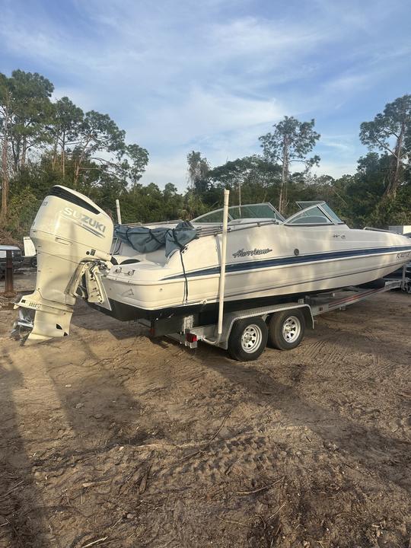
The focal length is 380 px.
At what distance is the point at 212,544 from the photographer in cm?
229

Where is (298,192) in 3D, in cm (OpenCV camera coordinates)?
(880, -765, 3544)

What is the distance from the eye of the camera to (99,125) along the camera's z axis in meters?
33.2

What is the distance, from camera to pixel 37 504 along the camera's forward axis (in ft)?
8.61

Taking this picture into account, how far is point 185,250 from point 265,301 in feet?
5.65

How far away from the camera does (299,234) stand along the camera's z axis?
5.96 m

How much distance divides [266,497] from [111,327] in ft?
16.9

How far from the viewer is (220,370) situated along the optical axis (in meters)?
5.24

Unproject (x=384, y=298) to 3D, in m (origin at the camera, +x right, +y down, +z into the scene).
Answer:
(4.82, 0.66, 10.09)

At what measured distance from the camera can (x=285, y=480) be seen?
287 centimetres

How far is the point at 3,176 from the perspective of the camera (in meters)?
26.0

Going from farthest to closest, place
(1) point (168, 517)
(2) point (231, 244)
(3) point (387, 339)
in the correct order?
(3) point (387, 339) → (2) point (231, 244) → (1) point (168, 517)

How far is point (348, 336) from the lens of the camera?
6.77m

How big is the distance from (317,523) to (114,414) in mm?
2307

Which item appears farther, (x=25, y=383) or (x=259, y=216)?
(x=259, y=216)

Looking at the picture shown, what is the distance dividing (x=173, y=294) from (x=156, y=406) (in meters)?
1.31

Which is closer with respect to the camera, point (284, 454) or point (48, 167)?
point (284, 454)

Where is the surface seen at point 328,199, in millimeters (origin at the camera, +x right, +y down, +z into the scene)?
(12329, -7520, 37656)

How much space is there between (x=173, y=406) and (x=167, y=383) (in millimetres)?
669

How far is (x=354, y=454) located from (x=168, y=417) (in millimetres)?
1799

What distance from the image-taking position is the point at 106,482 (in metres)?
2.85

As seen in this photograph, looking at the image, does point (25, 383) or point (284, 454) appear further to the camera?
point (25, 383)

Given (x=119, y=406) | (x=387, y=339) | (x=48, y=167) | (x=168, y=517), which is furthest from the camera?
(x=48, y=167)
